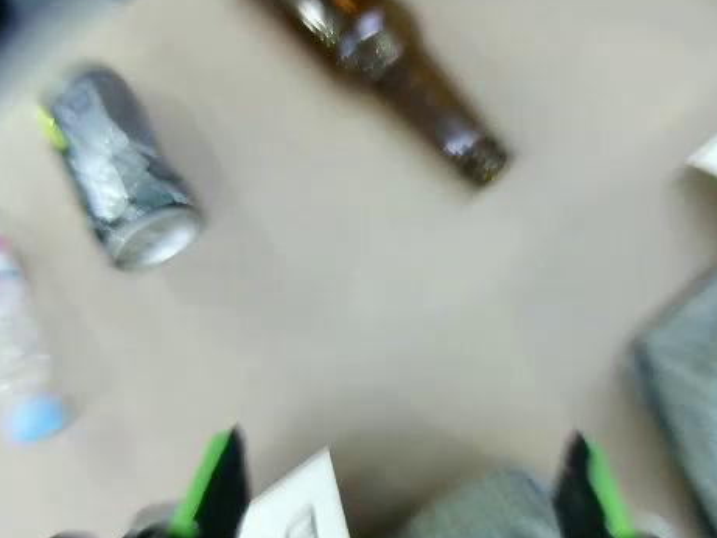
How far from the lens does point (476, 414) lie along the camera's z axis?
0.283 meters

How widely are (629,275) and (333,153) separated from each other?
17.9cm

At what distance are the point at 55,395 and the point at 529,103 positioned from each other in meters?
0.321

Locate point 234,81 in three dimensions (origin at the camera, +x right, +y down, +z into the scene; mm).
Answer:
(-72, -110, 313)

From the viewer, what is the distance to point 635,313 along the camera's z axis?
0.950 feet

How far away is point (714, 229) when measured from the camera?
0.298 meters

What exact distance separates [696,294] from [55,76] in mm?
420

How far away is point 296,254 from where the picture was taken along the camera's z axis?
0.298 meters

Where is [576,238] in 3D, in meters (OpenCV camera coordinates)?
(0.120, -0.018, 0.297)

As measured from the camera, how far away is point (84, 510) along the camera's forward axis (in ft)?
0.903

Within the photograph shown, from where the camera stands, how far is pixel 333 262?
0.974 ft

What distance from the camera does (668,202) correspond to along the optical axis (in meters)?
0.300

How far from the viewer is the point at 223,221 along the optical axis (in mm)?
301

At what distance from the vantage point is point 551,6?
0.316 meters

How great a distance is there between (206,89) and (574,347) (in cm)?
25.4

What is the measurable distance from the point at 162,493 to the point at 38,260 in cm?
15.6

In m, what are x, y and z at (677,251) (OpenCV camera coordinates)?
(0.187, -0.014, 0.295)

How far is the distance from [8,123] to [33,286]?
0.385ft
